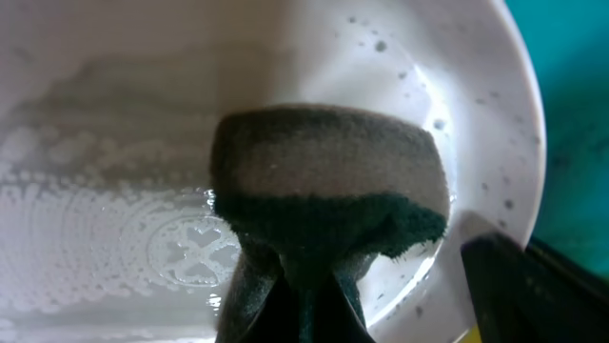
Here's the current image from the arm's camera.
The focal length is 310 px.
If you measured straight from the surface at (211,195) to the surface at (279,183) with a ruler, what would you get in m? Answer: 0.019 metres
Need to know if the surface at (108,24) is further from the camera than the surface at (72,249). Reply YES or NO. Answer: NO
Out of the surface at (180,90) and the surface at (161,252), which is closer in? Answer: the surface at (180,90)
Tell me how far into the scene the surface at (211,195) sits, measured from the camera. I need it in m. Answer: 0.077 metres
